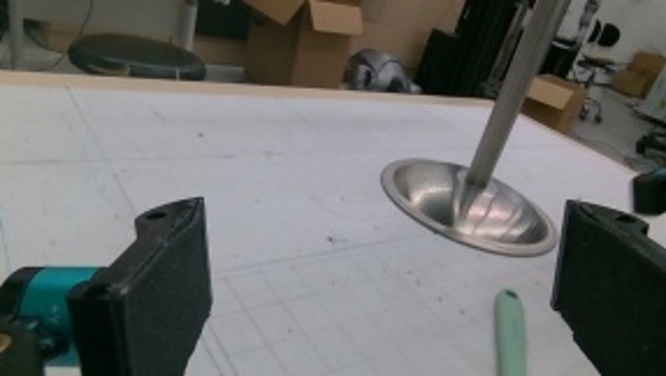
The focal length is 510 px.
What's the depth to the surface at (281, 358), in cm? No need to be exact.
Around 22 centimetres.
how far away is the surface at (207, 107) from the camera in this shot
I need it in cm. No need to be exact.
Around 46 centimetres.
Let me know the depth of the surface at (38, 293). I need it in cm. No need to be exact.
Around 7 centimetres.
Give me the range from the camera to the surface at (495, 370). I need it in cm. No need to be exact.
Around 25 centimetres.
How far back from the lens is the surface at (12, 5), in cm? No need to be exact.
Around 172 centimetres.
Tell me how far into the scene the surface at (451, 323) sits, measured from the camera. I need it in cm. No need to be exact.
Around 27 centimetres.
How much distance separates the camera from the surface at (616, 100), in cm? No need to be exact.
Around 426 centimetres.
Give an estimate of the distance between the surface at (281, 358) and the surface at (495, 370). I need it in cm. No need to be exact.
Around 11 centimetres.
